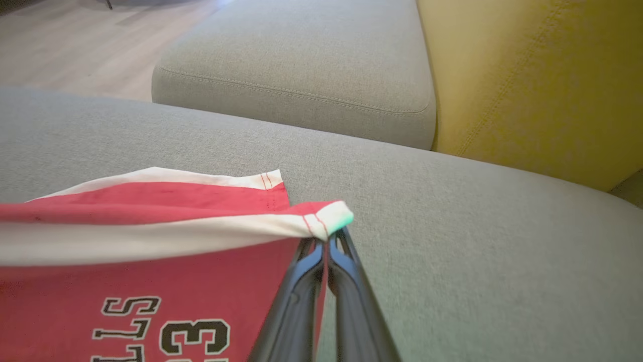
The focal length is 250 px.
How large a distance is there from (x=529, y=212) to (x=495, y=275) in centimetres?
8.5

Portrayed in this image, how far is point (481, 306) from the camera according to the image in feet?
0.543

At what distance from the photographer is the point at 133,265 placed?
148 mm

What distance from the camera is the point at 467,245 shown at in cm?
19.5

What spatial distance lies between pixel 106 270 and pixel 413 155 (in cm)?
27.6

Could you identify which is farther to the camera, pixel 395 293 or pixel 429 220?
pixel 429 220

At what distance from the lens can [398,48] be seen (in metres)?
0.510

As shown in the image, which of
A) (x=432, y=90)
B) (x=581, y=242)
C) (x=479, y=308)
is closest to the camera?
(x=479, y=308)

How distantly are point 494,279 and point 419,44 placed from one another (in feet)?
1.782

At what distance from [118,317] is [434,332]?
0.187 metres

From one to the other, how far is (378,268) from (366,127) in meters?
0.306

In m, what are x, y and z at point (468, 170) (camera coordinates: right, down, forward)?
(0.153, -0.032, 0.256)

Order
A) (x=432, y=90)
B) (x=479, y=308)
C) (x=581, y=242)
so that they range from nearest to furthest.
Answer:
(x=479, y=308) → (x=581, y=242) → (x=432, y=90)

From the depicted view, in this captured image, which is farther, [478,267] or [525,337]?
[478,267]

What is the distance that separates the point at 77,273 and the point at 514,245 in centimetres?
30.8

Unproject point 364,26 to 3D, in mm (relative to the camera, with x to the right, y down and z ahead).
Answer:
(97, -400, 561)

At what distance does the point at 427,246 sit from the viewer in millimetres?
194

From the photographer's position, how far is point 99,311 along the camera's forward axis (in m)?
0.135

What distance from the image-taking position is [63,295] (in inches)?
5.44

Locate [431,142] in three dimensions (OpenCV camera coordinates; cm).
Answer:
(19.5, -10.6, 44.1)

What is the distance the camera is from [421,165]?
257 millimetres

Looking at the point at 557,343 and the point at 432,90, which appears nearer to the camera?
the point at 557,343

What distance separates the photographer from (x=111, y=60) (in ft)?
4.271
